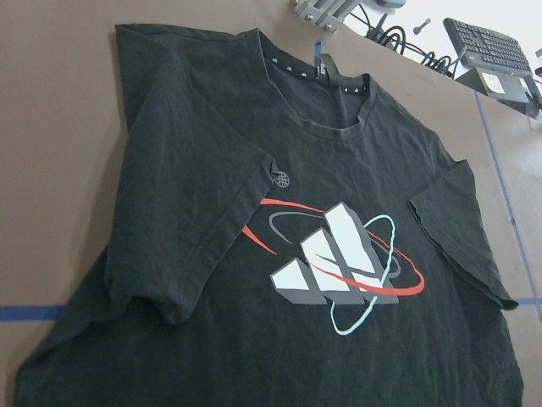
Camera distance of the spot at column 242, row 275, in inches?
13.6 inches.
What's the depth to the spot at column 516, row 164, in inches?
29.3 inches.
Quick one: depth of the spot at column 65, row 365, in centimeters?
24.8 centimeters.
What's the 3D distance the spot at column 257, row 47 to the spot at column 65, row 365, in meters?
0.347 meters.
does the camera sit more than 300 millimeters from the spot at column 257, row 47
Yes.
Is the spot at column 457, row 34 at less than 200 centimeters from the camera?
Yes.
